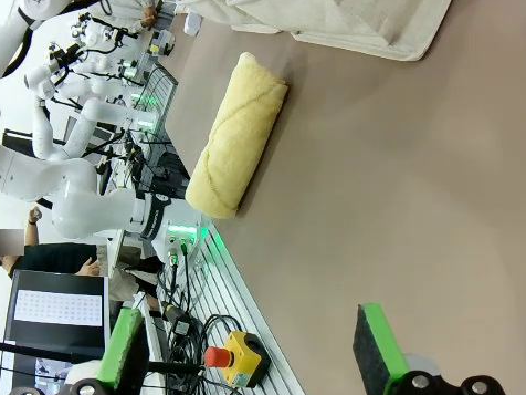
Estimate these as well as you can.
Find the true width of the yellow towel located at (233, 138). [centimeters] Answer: 7.7 cm.
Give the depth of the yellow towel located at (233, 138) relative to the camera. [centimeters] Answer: 52.2 cm.
